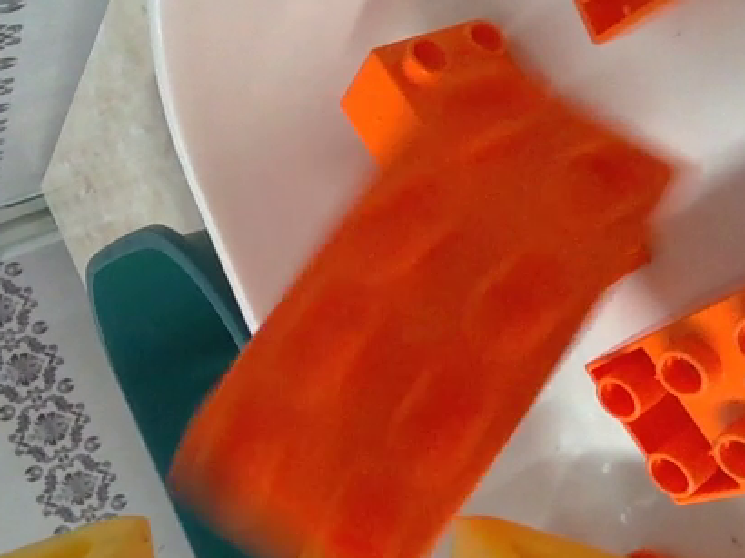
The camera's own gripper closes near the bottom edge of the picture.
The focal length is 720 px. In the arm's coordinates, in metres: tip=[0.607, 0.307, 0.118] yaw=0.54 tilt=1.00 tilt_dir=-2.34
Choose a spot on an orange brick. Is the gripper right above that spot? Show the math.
Orange brick: at (424, 346)
Where the gripper would land: (657, 329)
Gap right in the picture ≈ -0.018 m
Gap up in the picture ≈ 0.003 m
Picture right, in the arm's axes = (cos(yaw), sin(yaw)) = (cos(0.54), sin(0.54)) = (0.858, 0.514)
Picture up, in the arm's axes = (-sin(yaw), cos(yaw)) = (-0.514, 0.858)
Move = gap right × picture right + gap up × picture up = -0.018 × (0.858, 0.514) + 0.003 × (-0.514, 0.858) = (-0.017, -0.007) m
Goal = tip + move = (0.607, 0.307) + (-0.017, -0.007) = (0.590, 0.300) m
Length of the move = √((-0.017)² + (-0.007)²) = 0.018 m
Lined up (within 0.02 m)? 0.018 < 0.02, so yes
